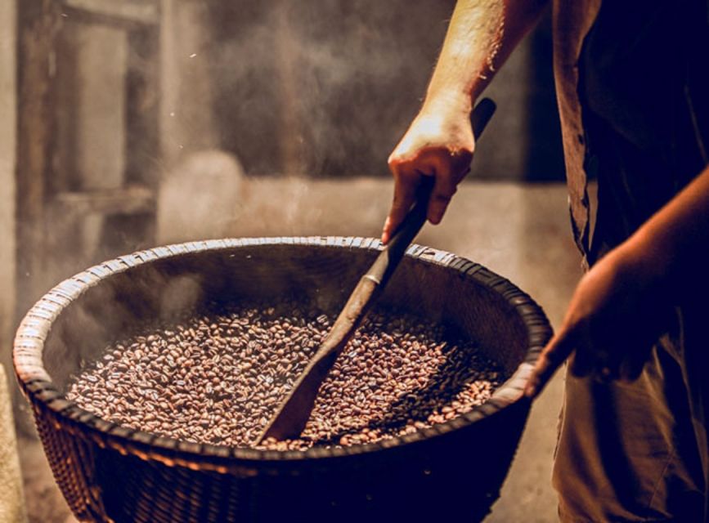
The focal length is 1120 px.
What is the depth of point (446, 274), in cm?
137.6
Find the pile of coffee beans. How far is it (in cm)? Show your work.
Position in the image: (266, 363)
Endpoints: (70, 379), (502, 376)
Size in the image = sqrt((502 - 70)**2 + (379 - 376)**2) = 432 px
Actual size ~ 50.1 cm
Distance from the camera = focal length * actual size / size in the image = 1120 * 50.1 / 432 = 129.9 cm
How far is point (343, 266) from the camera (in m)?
1.438
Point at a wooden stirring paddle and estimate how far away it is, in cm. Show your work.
Position in the image: (359, 306)
Endpoints: (261, 441), (489, 100)
Size in the image = sqrt((489 - 261)**2 + (441 - 100)**2) = 410 px
Actual size ~ 44.7 cm
Distance from the camera = focal length * actual size / size in the image = 1120 * 44.7 / 410 = 122.1 cm
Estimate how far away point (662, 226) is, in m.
1.004
